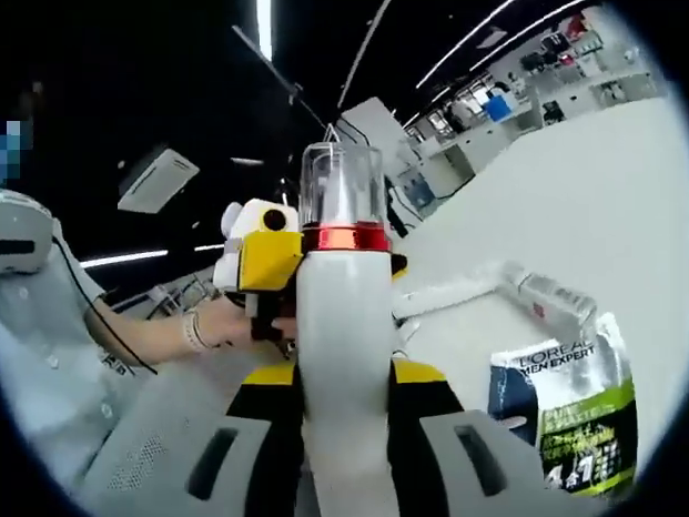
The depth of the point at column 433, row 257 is 40 centimeters.
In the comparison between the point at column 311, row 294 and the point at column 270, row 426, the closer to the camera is the point at column 270, row 426.
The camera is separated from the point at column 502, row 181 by 47 centimeters.
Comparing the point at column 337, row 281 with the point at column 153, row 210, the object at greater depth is the point at column 153, row 210.
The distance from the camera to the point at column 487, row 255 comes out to 29 centimeters.
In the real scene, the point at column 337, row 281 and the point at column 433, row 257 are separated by 35 centimeters, point to point.
